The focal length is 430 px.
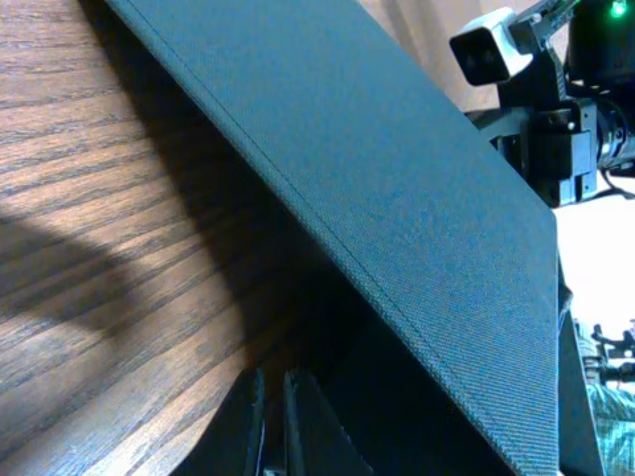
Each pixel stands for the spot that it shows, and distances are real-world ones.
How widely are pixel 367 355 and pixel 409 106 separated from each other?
0.109 m

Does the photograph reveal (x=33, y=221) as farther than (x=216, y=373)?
No

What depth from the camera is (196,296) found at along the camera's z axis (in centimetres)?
12.7

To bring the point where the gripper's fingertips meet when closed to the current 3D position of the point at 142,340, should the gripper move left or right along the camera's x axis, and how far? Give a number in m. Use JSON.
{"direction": "left", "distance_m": 0.036}

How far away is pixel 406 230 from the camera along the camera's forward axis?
117mm

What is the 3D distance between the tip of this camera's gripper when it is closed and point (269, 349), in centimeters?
5.8

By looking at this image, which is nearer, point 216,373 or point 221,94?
point 221,94

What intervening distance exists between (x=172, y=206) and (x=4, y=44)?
0.056m

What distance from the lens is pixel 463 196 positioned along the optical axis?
16.1cm

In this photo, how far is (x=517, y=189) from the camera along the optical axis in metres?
0.217

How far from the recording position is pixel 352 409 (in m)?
0.163

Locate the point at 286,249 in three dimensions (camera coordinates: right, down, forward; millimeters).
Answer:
(-13, 4, 171)

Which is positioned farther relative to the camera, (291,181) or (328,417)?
(291,181)

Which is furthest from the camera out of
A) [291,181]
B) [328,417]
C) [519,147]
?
[519,147]

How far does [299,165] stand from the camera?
10.3 centimetres

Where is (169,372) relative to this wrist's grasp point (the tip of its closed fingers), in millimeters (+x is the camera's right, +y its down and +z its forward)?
(-31, 3, 19)

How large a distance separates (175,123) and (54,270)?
60 mm

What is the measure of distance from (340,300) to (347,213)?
0.338 ft

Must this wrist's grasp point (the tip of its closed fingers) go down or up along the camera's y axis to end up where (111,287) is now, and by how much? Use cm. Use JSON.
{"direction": "up", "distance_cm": 2.1}

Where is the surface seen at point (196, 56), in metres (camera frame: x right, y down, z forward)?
(-0.030, -0.045, 0.105)

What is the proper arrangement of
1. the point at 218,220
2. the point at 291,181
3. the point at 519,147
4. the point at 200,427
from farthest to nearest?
the point at 519,147 > the point at 218,220 > the point at 200,427 > the point at 291,181

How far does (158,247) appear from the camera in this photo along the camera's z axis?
11.7 cm

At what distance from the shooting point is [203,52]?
0.108m

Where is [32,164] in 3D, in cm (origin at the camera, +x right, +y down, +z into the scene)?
(-6.5, -1.7, 9.1)

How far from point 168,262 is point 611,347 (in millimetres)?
2667

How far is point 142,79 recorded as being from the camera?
0.400 feet

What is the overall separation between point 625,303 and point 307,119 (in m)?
2.802
